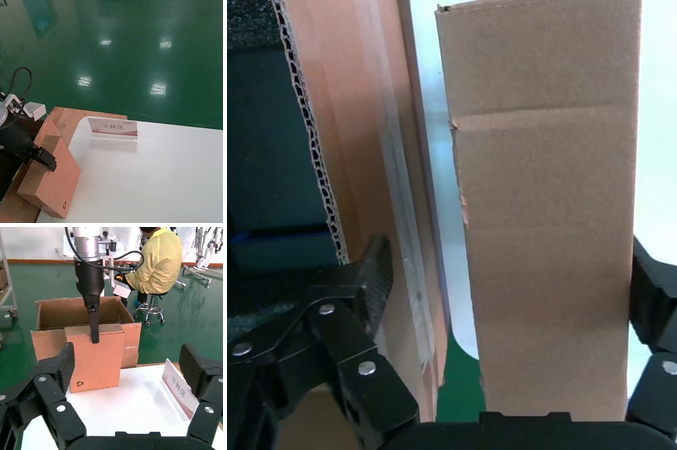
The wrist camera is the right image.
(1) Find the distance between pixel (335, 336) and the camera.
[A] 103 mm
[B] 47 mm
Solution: A
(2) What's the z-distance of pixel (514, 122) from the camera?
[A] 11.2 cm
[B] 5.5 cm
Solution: A
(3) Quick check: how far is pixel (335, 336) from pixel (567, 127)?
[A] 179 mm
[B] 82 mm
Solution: B
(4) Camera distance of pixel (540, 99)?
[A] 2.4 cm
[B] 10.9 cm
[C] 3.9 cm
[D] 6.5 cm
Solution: B
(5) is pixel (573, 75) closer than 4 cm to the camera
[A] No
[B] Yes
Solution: A
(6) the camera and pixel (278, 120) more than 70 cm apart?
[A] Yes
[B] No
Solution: B
